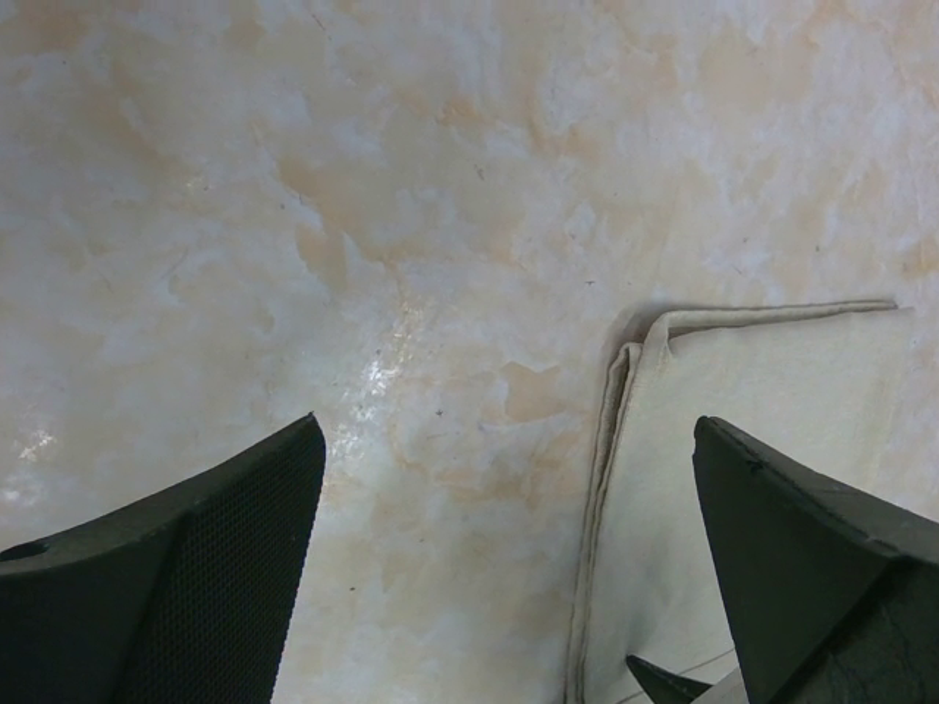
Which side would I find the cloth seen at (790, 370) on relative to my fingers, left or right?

Right

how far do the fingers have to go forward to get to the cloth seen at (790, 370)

About 0.160 meters

